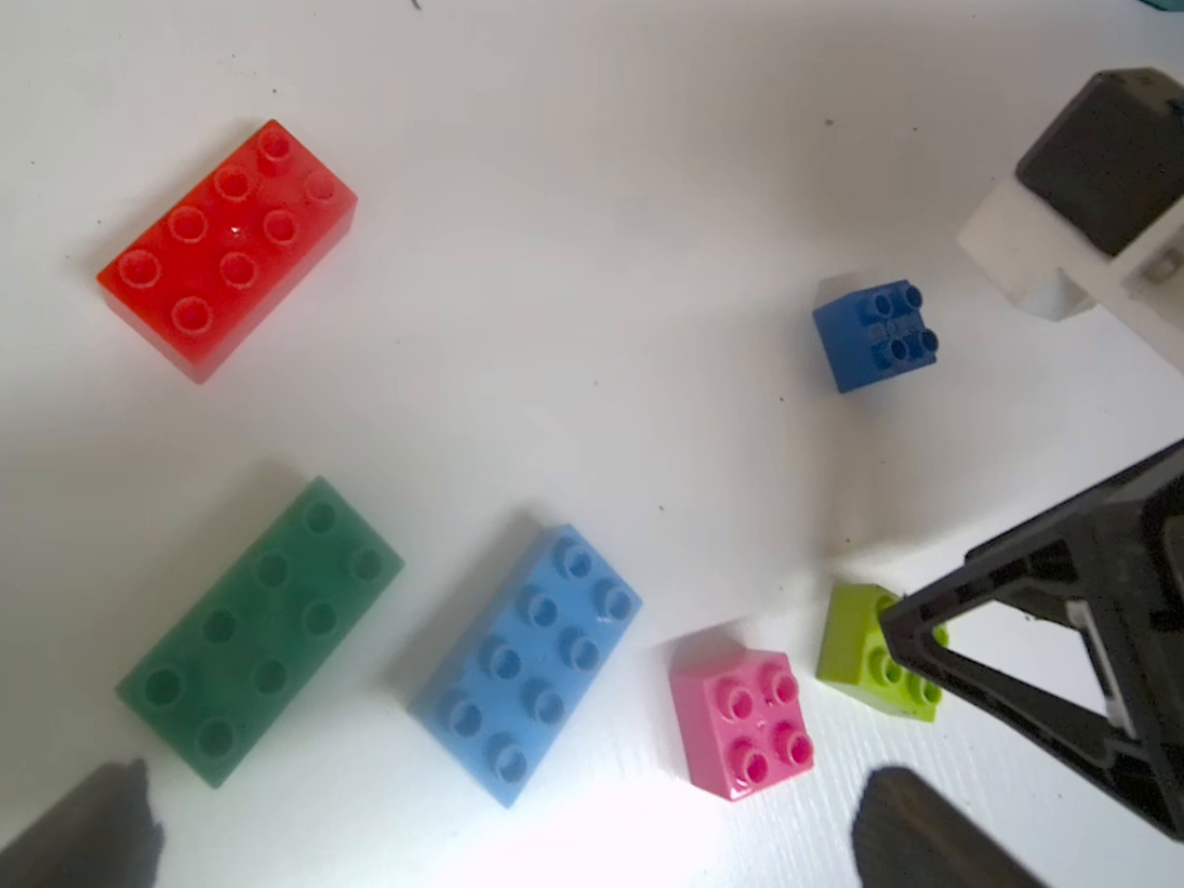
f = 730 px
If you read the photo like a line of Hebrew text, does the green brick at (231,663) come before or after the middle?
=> after
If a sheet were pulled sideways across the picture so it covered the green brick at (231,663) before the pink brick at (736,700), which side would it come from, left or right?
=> left
